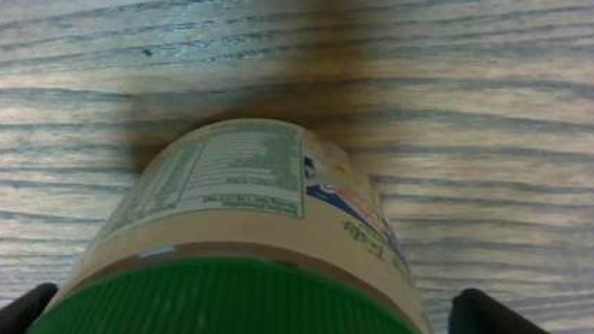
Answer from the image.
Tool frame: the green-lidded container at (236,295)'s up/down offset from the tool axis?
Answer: up 2.7 centimetres
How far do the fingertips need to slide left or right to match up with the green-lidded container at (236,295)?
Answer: left 0.4 centimetres
